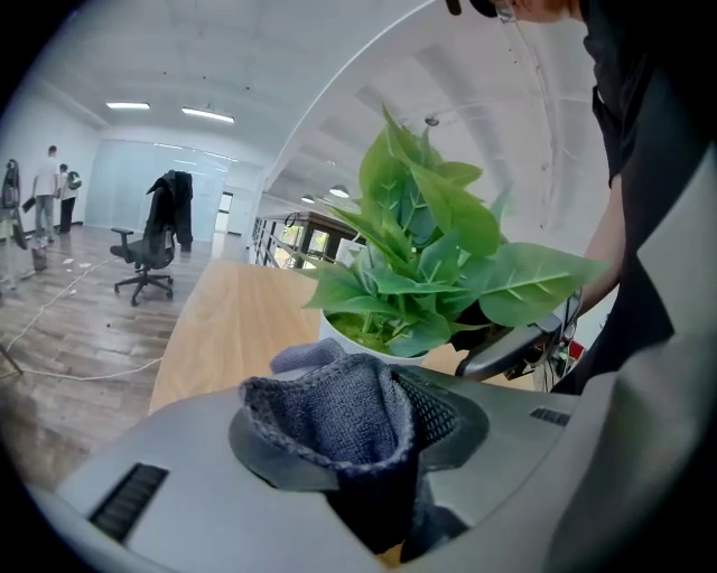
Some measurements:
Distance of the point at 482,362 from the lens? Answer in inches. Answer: Its depth is about 4.5 inches.
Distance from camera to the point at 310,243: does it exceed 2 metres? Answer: no
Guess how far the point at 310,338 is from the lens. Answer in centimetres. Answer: Maybe 28.5 centimetres.
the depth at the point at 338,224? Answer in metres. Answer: 0.842 metres from the camera.
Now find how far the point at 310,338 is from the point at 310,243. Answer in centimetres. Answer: It comes to 62.6 centimetres.
